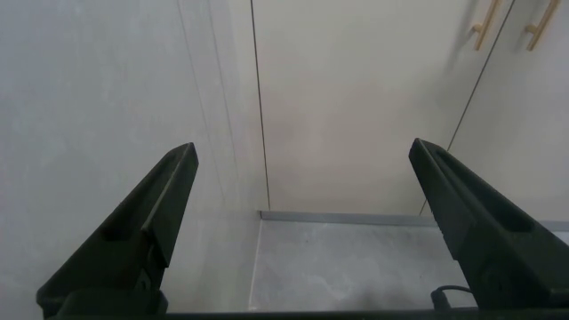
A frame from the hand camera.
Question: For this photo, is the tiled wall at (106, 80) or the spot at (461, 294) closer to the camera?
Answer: The tiled wall at (106, 80)

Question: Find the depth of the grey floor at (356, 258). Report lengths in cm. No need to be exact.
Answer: Around 80 cm

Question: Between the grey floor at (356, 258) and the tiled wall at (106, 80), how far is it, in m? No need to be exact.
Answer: Around 0.76 m

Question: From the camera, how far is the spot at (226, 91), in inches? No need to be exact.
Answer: Around 17 in

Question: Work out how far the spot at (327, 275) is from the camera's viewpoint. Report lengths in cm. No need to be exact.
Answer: Around 77 cm

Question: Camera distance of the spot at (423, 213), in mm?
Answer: Around 776 mm

